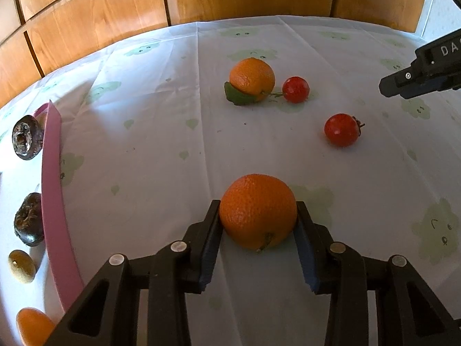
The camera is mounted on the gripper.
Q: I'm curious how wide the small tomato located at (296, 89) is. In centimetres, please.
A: about 3 centimetres
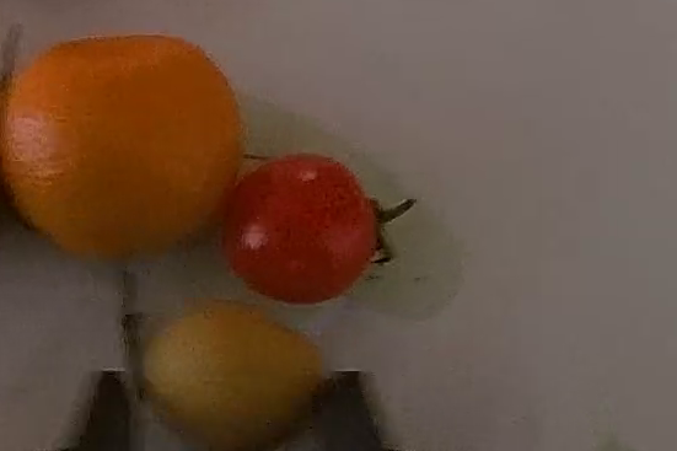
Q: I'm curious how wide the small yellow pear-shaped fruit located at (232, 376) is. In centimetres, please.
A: about 3 centimetres
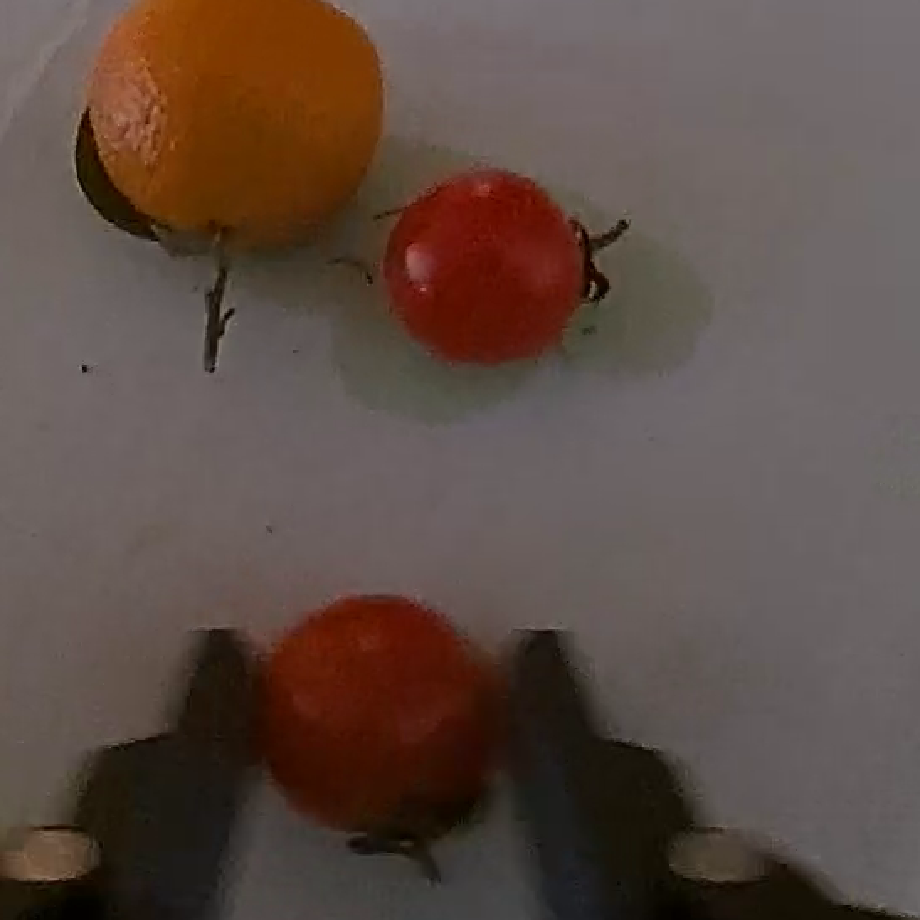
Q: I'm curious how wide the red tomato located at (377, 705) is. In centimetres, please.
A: about 3 centimetres
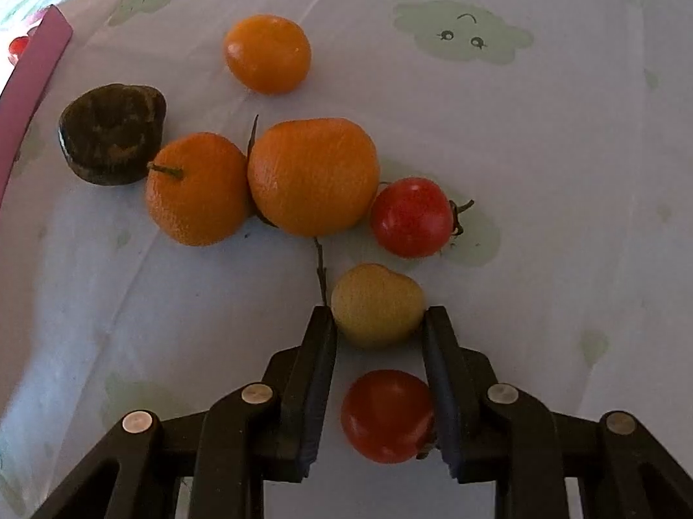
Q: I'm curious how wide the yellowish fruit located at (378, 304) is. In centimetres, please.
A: about 3 centimetres
